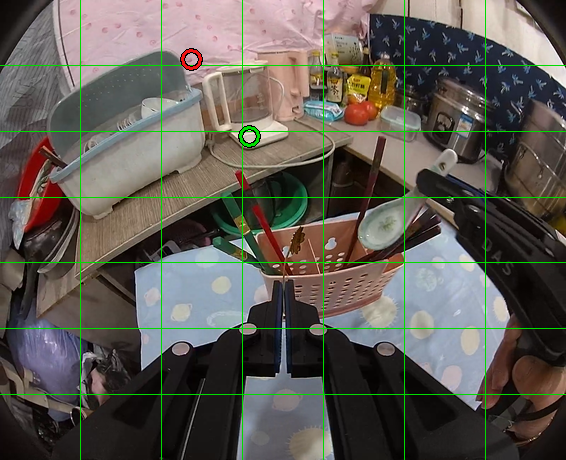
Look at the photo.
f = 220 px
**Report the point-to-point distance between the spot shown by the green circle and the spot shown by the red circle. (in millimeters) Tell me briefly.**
approx 351 millimetres

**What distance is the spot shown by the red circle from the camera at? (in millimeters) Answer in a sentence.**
The camera is 478 millimetres from the spot shown by the red circle.

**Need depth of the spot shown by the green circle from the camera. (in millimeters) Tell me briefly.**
534 millimetres.

